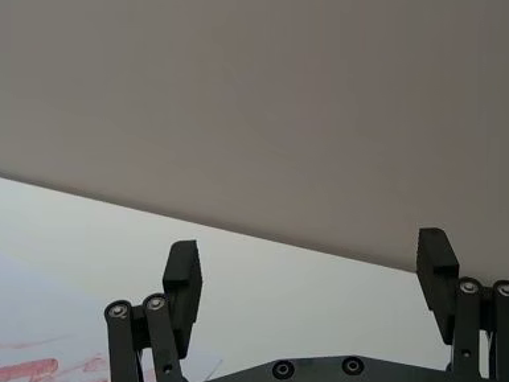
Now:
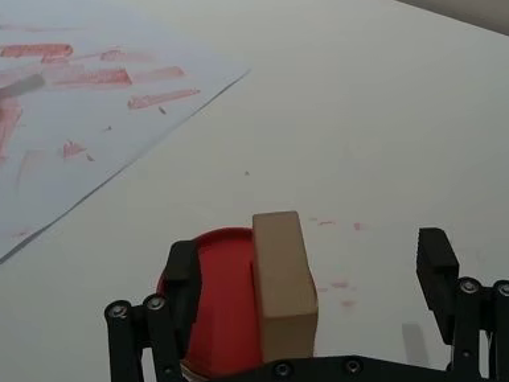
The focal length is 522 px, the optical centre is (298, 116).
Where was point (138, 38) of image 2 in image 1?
hidden
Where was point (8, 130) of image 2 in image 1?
out of view
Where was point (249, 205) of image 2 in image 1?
out of view
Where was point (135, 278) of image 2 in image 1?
out of view
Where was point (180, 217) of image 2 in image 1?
out of view
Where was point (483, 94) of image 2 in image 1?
[432, 352]
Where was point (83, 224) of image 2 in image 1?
out of view
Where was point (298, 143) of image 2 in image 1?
out of view
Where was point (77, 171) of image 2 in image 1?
out of view
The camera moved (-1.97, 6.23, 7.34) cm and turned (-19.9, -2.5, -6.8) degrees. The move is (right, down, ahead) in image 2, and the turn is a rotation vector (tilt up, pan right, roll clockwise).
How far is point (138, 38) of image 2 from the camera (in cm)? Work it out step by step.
Same point in image 1: hidden, so can't triangulate
Depth ~ 34.8 cm
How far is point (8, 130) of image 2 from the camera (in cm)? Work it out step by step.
Same point in image 1: out of view, so can't triangulate
Depth ~ 27.3 cm
